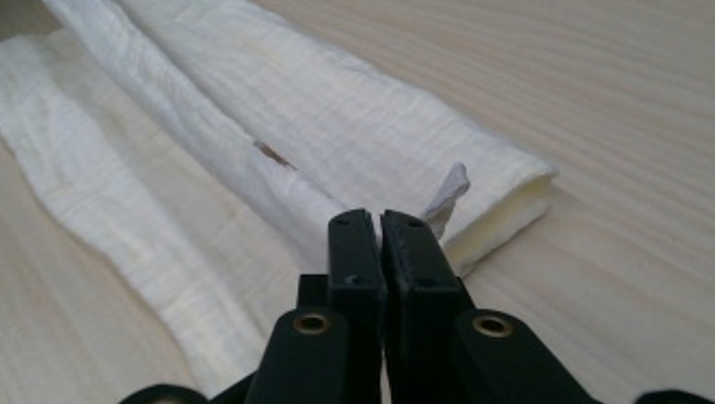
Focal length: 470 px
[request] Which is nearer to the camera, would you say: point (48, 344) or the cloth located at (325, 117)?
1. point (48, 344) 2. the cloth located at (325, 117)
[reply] 1
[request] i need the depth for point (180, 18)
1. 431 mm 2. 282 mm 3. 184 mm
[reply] 2
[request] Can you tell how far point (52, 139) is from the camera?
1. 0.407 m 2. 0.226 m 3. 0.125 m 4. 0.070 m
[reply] 2
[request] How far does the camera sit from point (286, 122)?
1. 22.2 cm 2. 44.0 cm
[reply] 1
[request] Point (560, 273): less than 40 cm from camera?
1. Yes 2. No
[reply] 1
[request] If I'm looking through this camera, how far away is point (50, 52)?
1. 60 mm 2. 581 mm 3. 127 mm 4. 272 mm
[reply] 4
